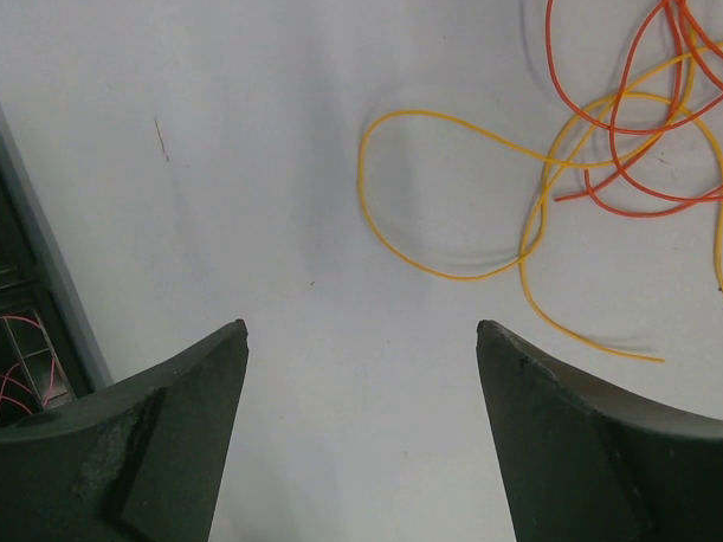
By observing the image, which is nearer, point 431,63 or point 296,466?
point 431,63

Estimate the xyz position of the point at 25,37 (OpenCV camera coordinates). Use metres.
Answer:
(-0.204, -0.142, 0.282)

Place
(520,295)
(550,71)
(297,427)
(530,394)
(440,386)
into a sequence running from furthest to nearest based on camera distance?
(297,427) → (440,386) → (520,295) → (550,71) → (530,394)

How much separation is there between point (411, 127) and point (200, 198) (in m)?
0.133

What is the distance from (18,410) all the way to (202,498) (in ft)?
0.914

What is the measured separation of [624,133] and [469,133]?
0.228 feet

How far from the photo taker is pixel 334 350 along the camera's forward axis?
0.934ft

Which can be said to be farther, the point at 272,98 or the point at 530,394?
the point at 272,98

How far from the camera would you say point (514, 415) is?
113mm

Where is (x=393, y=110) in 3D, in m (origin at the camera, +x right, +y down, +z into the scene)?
(0.016, -0.082, 0.237)

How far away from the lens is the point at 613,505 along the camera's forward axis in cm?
6.8

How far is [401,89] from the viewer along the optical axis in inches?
9.18

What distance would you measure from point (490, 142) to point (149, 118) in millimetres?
197

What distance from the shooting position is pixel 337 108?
0.801 feet

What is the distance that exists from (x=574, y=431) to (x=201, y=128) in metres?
0.253

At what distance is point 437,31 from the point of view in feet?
0.727

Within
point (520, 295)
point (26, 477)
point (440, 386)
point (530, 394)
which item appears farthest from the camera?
point (440, 386)

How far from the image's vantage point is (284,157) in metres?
0.259

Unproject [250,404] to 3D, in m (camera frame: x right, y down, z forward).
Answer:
(-0.076, 0.090, 0.313)

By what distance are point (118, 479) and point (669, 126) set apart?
0.239 meters

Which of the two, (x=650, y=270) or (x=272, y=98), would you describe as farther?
(x=272, y=98)

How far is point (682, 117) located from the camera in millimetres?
205

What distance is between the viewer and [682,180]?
21.2cm
